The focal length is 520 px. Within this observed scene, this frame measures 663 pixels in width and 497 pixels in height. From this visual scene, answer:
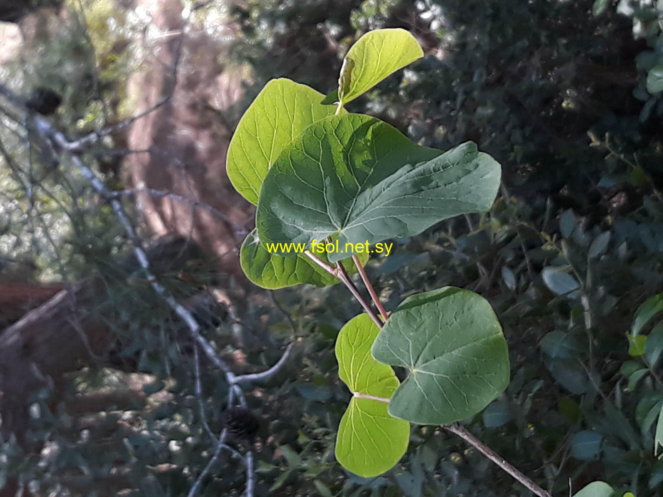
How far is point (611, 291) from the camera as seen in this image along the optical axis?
55 centimetres

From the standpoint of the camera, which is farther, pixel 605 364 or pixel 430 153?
pixel 605 364

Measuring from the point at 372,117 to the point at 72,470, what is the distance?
85cm

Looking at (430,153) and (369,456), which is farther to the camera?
(369,456)

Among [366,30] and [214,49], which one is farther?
[214,49]

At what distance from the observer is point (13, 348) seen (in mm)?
1203

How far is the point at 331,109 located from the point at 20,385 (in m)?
1.17

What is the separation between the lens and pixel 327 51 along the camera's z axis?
3.68 feet

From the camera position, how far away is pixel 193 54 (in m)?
1.75

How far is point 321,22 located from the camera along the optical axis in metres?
1.09

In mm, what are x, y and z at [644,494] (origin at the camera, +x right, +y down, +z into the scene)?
(249, 196, 412)

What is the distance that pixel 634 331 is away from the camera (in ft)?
1.38

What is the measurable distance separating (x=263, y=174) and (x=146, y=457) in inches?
23.4

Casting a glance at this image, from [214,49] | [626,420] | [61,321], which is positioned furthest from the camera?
[214,49]

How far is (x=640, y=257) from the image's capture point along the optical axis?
574 mm

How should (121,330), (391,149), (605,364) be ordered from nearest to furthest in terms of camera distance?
1. (391,149)
2. (605,364)
3. (121,330)

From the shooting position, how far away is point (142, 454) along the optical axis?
0.73 m

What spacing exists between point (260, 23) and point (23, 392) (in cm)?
95

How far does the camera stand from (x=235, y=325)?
855mm

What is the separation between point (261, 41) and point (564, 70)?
1.94ft

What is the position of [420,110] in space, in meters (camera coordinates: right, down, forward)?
(0.16, -0.25, 0.94)

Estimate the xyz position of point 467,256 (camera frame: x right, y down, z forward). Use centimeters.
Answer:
(17, 1, 65)

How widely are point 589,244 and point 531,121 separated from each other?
34 centimetres
